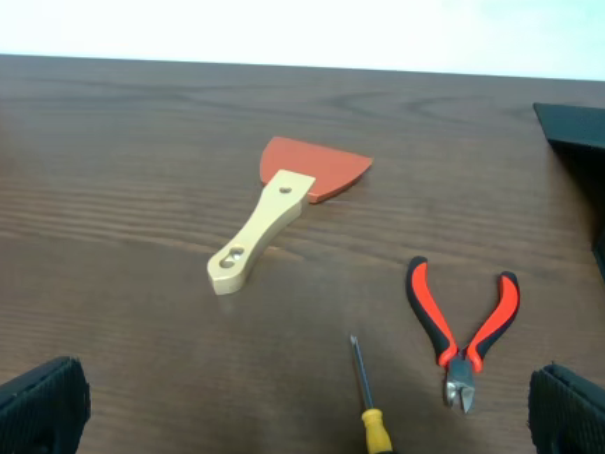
**If this photo were turned upside down, would the orange scraper at (309, 171) show up to the left or right of the pliers at (461, 362)?**
Right

**If a background remover erased everything farther away than the nearer of the pliers at (461, 362) and the orange scraper at (309, 171), would the pliers at (461, 362) be erased?**
No

**With a horizontal ruler's zero at the left edge of the photo, which has the larger reading, the pliers at (461, 362) or the orange scraper at (309, 171)?**
The pliers

**Would the pliers at (461, 362) need a longer hook than the orange scraper at (309, 171) to pull it in to the camera?**
No

